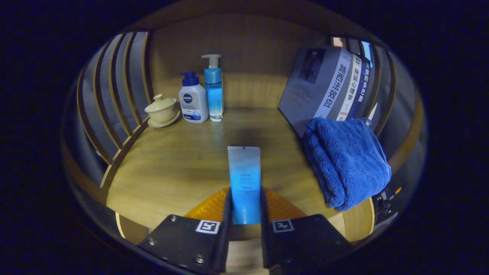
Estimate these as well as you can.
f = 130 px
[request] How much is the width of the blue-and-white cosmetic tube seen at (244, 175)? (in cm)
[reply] 3.5 cm
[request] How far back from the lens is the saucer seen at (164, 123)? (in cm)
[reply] 25.2 cm
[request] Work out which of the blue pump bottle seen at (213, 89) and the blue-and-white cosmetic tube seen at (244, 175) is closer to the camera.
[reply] the blue-and-white cosmetic tube
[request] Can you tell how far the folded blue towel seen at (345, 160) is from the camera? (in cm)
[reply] 12.6 cm
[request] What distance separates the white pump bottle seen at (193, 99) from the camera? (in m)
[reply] 0.235 m
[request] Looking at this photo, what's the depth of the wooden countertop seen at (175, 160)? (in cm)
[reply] 18.9 cm
